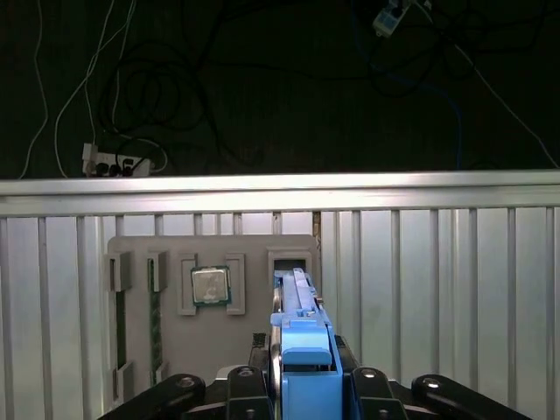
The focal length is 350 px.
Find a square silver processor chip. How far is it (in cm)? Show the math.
Pixel: (210, 285)
Opposite edges: (210, 266), (212, 304)
Size in pixels = sqrt((212 - 210)^2 + (304 - 266)^2) = 38 px
Actual size: about 3.7 cm
Depth = focal length * actual size / size in pixels = 350 * 3.7 / 38 = 34.1 cm
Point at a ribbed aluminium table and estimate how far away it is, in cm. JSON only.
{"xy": [438, 280], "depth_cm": 35.3}
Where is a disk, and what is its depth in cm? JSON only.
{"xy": [302, 346], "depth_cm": 12.1}
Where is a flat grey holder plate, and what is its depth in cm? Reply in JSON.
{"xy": [248, 248], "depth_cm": 34.3}
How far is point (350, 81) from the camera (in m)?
1.179
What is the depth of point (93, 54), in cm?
118.5
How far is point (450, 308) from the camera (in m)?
0.353
